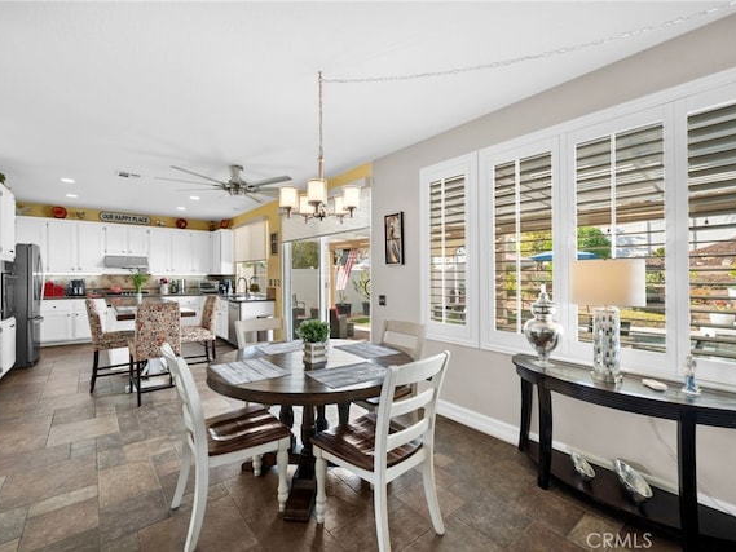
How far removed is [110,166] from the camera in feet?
13.0

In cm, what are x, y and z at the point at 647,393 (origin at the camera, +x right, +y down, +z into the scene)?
(141, 60, 178)

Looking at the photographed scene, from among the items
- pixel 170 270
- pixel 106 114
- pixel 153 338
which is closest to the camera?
pixel 106 114

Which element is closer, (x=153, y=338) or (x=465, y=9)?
(x=465, y=9)

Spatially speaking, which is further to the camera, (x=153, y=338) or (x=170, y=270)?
(x=170, y=270)

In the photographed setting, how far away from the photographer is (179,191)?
16.9 feet

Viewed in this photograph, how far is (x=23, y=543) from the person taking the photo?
1.61 meters

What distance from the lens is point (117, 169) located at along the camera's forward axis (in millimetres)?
4130

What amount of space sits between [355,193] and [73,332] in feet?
21.4

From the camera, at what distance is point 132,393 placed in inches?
143

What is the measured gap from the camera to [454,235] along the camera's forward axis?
123 inches

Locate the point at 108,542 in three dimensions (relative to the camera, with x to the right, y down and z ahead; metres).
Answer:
(-1.28, 1.31, 1.63)

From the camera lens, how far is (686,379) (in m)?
1.80

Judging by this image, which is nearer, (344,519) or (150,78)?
(344,519)

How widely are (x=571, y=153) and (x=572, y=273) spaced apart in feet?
3.11

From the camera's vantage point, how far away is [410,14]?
176 centimetres

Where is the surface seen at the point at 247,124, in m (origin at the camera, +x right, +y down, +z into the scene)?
(-1.07, -1.35, 2.99)

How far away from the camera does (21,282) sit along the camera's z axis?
14.1ft

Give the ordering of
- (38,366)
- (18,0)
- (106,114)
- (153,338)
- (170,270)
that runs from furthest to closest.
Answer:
(170,270)
(38,366)
(153,338)
(106,114)
(18,0)

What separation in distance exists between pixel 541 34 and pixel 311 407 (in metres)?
2.61

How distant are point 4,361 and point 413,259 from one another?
15.7ft

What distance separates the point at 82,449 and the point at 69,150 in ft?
9.74

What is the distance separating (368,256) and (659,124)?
2741mm
